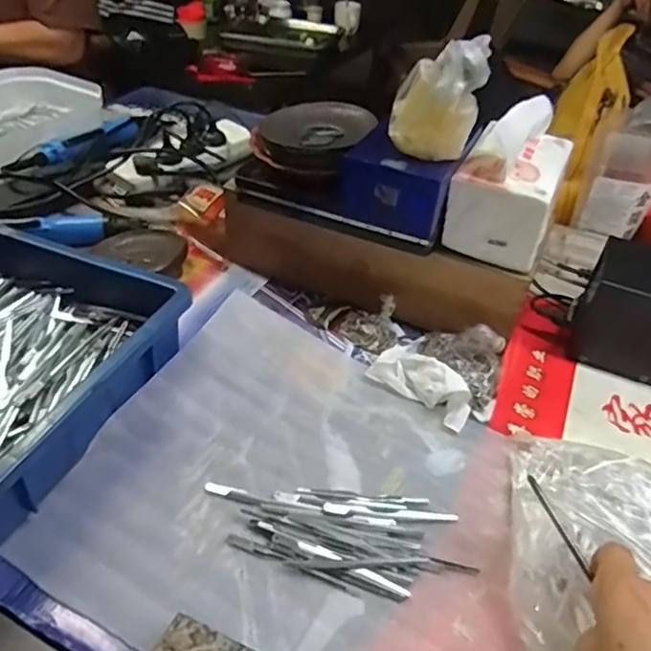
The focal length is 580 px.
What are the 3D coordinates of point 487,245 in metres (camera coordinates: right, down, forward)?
(0.152, -0.075, 0.541)

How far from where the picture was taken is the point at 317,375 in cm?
55.8

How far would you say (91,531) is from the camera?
0.424m

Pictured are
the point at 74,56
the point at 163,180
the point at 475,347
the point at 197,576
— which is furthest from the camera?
the point at 74,56

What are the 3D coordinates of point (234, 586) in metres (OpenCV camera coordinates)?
(-0.064, 0.183, 0.404)

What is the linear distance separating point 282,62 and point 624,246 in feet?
4.562

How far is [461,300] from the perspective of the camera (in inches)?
23.68

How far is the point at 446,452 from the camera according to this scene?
50.3 cm

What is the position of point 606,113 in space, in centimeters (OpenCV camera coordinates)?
(39.2, -29.6, 80.4)

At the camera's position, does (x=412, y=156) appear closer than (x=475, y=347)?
Yes

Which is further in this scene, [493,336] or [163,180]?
[163,180]

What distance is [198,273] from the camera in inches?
26.96

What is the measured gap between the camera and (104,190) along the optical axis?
83.2 cm

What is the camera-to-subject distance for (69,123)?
85.0cm

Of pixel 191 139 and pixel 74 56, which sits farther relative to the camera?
pixel 74 56

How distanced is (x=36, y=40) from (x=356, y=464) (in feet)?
3.760

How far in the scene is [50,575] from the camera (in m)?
0.399

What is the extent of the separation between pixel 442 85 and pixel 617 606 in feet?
1.250

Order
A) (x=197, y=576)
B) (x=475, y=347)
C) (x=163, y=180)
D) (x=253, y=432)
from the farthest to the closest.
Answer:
(x=163, y=180) > (x=475, y=347) > (x=253, y=432) > (x=197, y=576)

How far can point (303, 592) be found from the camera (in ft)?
1.318

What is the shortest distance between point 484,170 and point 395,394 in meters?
0.221

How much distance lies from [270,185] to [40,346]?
273 mm
